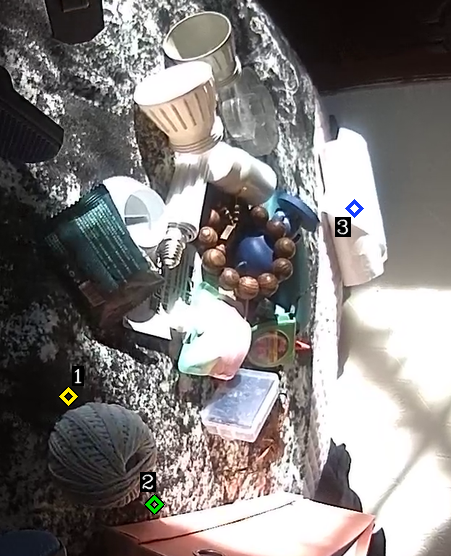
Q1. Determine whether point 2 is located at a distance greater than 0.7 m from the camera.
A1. Nope.

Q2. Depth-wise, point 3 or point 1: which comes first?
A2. Point 1.

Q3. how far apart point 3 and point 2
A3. Roughly 0.510 m.

